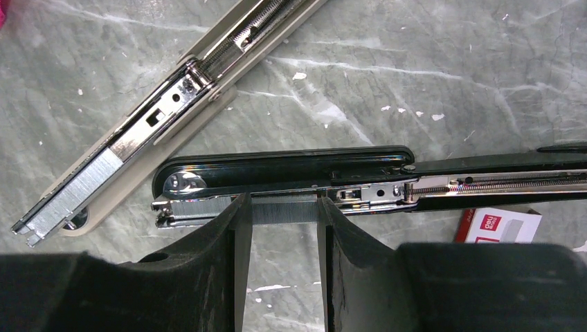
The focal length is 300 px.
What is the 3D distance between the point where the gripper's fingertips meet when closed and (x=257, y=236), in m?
0.060

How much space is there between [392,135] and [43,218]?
0.202m

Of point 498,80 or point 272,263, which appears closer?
point 498,80

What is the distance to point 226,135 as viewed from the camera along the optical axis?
0.592 feet

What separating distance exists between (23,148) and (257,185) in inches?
6.11

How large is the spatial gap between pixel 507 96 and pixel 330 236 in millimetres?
144

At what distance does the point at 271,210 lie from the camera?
6.15 inches

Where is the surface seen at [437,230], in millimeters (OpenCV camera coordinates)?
(88, 42, 192)

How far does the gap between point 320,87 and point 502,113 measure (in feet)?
0.345

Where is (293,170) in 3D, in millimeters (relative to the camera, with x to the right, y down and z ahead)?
(-3, 3, 174)

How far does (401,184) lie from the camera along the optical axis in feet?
0.502

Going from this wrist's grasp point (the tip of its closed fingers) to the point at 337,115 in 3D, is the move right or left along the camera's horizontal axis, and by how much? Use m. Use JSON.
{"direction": "right", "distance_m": 0.028}

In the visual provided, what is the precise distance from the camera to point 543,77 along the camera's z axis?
6.46 inches

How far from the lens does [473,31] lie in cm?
15.9

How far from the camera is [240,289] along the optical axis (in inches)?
4.35

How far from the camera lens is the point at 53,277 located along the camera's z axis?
3.2cm

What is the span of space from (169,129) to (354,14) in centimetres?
11.4

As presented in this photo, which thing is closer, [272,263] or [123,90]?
[123,90]

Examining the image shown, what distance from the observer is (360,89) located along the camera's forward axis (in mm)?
170

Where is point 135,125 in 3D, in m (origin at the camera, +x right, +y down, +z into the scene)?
(-0.084, -0.020, 0.154)

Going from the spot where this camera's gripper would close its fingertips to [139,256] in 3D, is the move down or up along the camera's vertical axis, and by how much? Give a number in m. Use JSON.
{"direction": "down", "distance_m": 0.045}

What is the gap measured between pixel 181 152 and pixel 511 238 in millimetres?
207

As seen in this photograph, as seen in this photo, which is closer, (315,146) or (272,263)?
(315,146)

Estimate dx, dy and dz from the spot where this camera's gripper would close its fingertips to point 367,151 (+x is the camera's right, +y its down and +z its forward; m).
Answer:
(0.045, -0.026, 0.024)

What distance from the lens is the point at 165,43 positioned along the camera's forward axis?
16.7 centimetres
